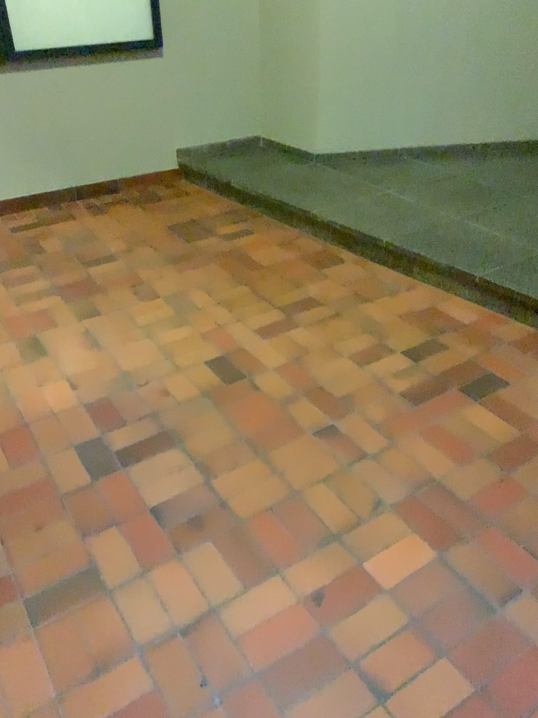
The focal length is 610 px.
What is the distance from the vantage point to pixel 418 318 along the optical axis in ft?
9.12

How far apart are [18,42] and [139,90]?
78cm

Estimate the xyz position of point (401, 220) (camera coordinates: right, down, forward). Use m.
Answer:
(0.73, -0.76, 3.36)

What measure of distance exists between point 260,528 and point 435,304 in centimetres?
158

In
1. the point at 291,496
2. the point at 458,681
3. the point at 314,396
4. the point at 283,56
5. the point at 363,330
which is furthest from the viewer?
the point at 283,56

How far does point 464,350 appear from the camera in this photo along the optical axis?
100 inches

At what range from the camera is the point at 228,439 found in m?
2.11

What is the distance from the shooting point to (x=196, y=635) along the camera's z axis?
1509mm

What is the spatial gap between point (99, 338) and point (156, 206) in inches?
63.7

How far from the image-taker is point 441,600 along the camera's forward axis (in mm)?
1588

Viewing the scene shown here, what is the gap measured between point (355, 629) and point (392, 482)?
531mm

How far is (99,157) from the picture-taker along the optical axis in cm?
406

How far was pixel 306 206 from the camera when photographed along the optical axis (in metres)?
3.62

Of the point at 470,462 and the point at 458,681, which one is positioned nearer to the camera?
the point at 458,681

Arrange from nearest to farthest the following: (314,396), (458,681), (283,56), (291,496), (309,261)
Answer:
(458,681), (291,496), (314,396), (309,261), (283,56)

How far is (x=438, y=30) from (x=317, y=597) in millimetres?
3741

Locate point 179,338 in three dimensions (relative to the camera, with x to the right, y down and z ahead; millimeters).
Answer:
(-389, -89, 2654)

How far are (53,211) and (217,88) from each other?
146 cm

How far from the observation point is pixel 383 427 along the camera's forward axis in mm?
2149

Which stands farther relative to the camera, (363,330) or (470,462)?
(363,330)

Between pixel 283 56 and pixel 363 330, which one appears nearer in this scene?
pixel 363 330

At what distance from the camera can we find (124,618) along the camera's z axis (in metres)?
1.55

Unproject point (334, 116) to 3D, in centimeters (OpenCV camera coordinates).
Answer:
(45, -163, 410)
